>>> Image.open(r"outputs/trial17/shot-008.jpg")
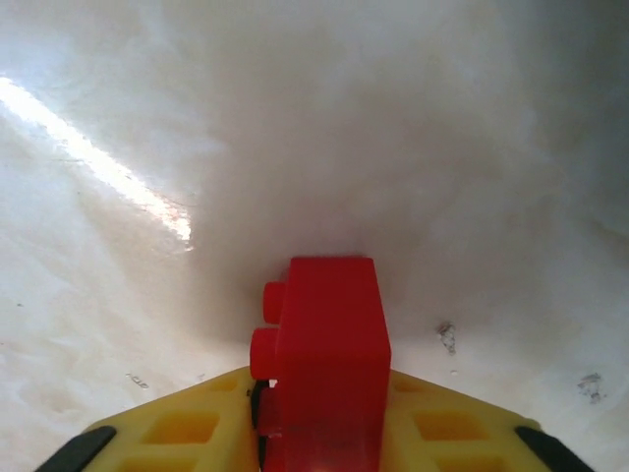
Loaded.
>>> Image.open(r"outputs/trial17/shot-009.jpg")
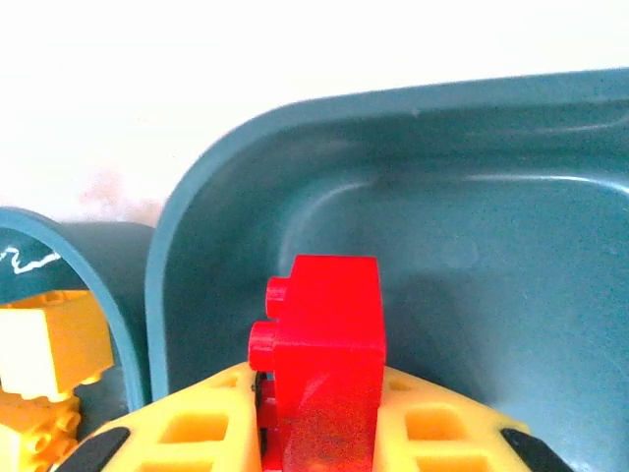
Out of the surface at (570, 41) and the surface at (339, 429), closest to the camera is the surface at (339, 429).
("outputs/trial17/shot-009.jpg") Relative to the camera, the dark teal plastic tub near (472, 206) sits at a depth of 13 centimetres.
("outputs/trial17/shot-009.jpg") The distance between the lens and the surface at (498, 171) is 13 centimetres.
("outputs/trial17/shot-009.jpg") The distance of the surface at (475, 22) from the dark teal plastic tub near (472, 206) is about 6 centimetres.
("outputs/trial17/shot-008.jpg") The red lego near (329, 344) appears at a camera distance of 6 centimetres.
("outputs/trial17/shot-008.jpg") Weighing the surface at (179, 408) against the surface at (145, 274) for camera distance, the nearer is the surface at (179, 408).
